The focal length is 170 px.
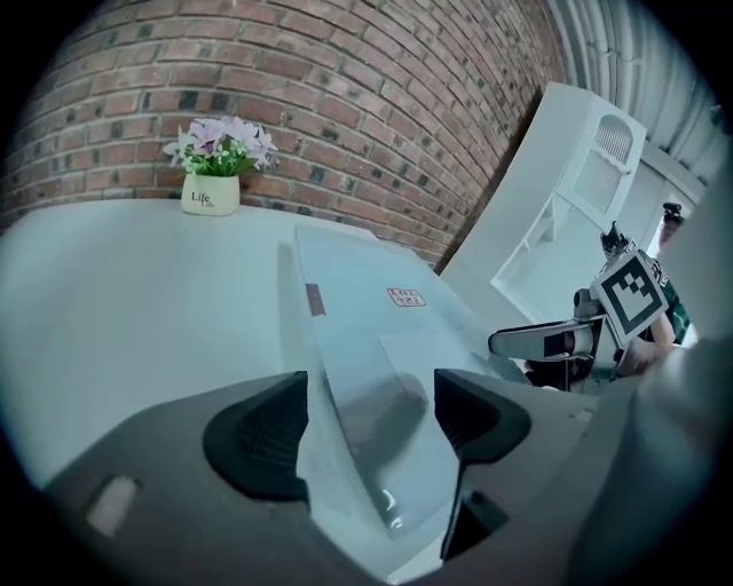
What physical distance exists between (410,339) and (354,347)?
0.152ft

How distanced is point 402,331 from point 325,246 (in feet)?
0.345

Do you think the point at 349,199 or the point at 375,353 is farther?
the point at 349,199

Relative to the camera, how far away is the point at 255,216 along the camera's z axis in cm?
33.0

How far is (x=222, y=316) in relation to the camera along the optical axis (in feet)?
0.502

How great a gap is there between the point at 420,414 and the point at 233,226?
398 mm

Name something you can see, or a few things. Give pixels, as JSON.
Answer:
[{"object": "flower pot", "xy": [210, 196]}]

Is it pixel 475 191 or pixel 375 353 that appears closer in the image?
pixel 375 353

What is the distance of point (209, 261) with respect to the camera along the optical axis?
191mm

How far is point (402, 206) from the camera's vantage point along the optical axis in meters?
0.589

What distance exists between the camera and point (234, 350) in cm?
13.6

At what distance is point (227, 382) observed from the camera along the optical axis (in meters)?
0.113

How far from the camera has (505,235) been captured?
64.1 cm

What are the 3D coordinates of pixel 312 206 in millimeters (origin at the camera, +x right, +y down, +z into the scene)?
(-161, -243, 453)

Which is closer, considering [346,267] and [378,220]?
[346,267]

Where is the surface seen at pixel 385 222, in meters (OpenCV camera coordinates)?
(0.062, -0.252, 0.607)

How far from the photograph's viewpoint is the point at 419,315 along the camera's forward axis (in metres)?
0.174

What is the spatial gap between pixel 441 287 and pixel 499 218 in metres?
0.754
